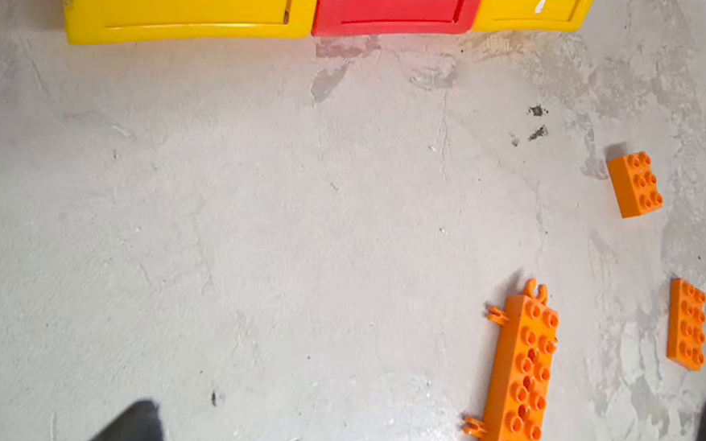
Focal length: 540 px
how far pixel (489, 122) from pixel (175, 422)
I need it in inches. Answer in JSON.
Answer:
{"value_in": 10.3}
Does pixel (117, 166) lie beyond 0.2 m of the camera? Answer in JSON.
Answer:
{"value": true}
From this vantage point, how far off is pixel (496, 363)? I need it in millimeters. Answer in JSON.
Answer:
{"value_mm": 366}
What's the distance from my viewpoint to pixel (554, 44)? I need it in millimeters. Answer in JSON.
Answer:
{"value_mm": 438}
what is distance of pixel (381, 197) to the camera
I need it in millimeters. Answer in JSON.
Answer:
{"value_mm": 349}
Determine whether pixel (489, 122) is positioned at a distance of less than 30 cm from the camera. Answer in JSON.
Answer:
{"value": false}
